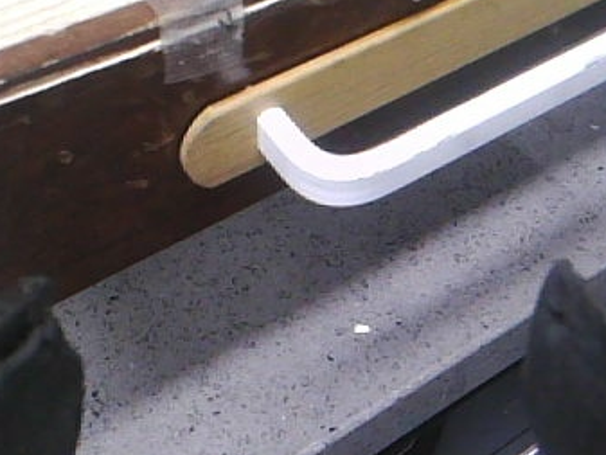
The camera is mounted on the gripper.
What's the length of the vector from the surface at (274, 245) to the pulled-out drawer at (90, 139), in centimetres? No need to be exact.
approx. 19 centimetres
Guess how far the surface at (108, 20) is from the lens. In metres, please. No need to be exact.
approx. 0.18 metres
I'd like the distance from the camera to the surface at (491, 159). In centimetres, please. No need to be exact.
approx. 40 centimetres
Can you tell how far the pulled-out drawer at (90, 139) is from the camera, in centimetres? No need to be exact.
approx. 19 centimetres
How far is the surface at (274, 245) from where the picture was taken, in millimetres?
approx. 377 millimetres
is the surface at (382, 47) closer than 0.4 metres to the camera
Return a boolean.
true
